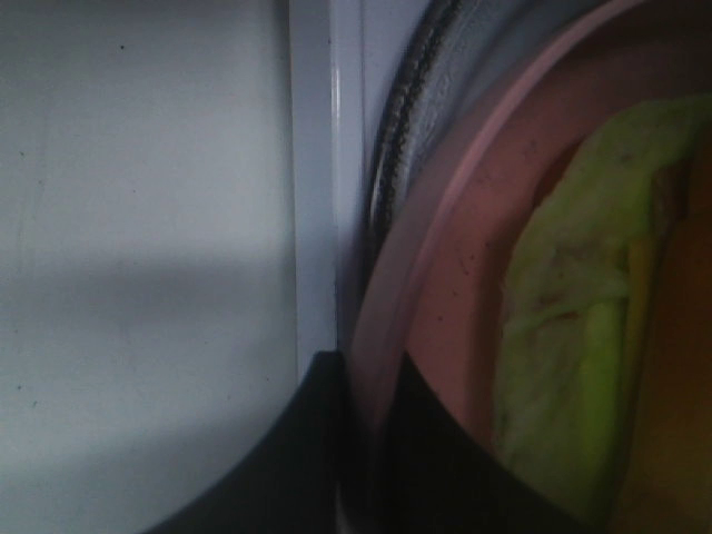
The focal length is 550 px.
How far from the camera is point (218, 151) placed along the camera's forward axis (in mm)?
170

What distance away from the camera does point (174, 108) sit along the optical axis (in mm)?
164

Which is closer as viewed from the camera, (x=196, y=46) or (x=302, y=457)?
(x=302, y=457)

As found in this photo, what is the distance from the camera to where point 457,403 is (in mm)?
138

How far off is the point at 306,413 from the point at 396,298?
25 mm

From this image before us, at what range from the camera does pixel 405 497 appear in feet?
0.236

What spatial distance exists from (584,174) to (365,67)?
61mm

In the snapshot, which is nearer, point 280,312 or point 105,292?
point 105,292

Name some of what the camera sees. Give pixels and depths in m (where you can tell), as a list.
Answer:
- pink plate (445, 221)
- sandwich (577, 312): 0.137 m

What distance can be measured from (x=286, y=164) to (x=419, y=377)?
9.9 cm

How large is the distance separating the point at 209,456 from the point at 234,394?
0.020 metres

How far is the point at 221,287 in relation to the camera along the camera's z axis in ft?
0.568

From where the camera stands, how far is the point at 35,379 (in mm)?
152

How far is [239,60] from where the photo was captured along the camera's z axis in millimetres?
171

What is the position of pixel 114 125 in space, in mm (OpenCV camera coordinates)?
(-68, -34, 157)

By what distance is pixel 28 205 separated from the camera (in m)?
0.149

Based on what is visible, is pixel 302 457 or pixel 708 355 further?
pixel 708 355

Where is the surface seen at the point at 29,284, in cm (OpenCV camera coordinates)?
(-8.7, 1.0, 15.0)
